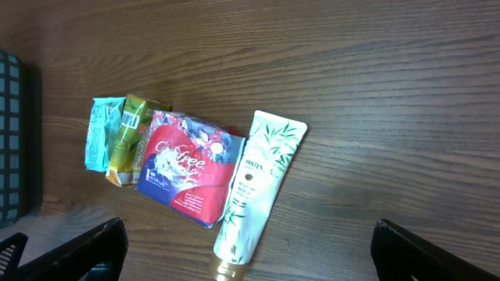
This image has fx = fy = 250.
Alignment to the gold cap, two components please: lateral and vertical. 25 mm to the left and 190 mm down
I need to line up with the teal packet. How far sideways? 245 mm to the left
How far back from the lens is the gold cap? 296 mm
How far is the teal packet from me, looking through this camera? 429 mm
